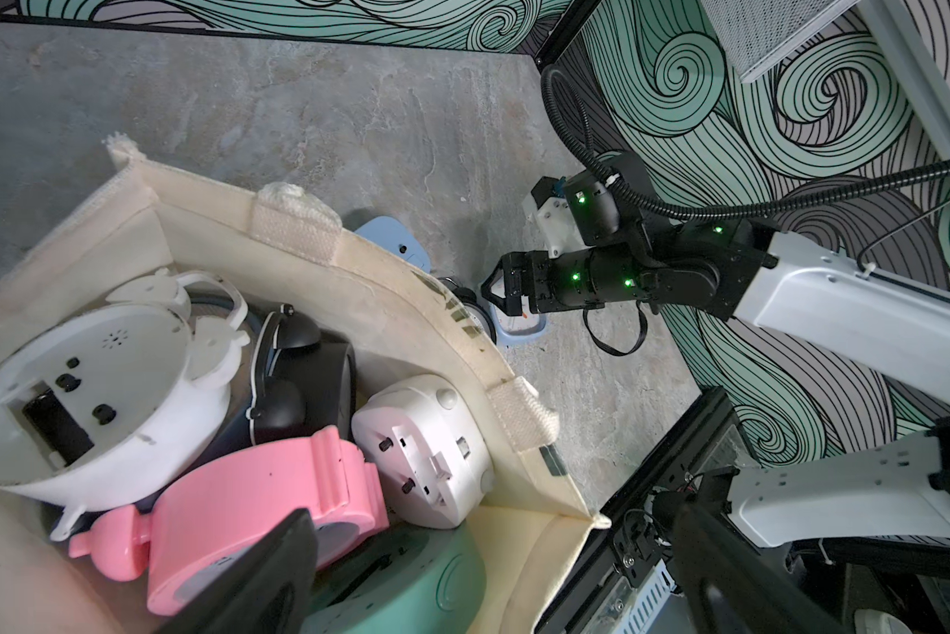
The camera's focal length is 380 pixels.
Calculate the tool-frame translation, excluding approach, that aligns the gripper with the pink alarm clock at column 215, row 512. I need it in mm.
It's 127 millimeters to the left and 69 millimeters down in the gripper's frame.
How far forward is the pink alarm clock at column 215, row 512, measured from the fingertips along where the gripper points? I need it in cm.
The pink alarm clock at column 215, row 512 is 5.1 centimeters ahead.
